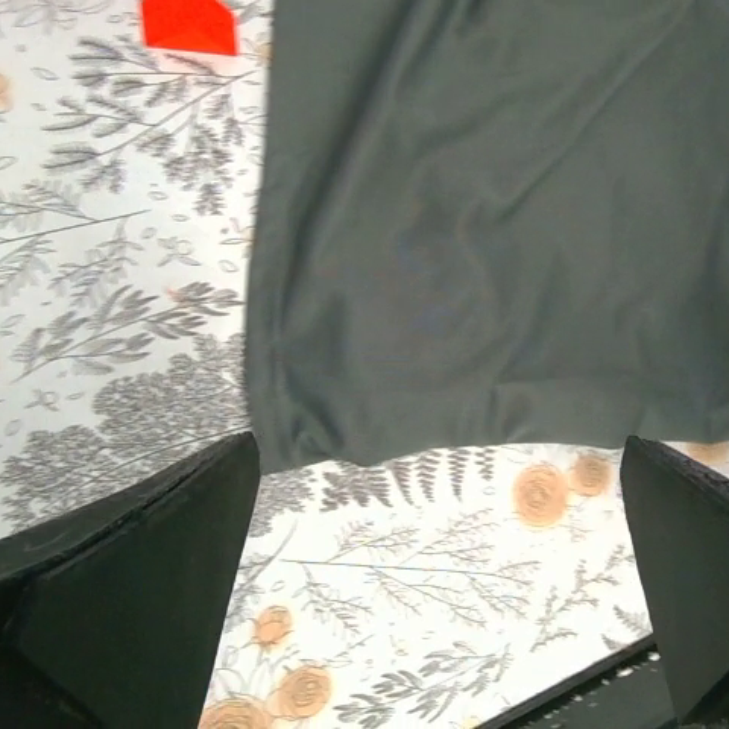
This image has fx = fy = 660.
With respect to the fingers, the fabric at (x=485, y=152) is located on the right.
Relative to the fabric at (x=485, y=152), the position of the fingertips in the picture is lower.
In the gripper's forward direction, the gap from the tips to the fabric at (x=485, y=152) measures 0.291 meters.
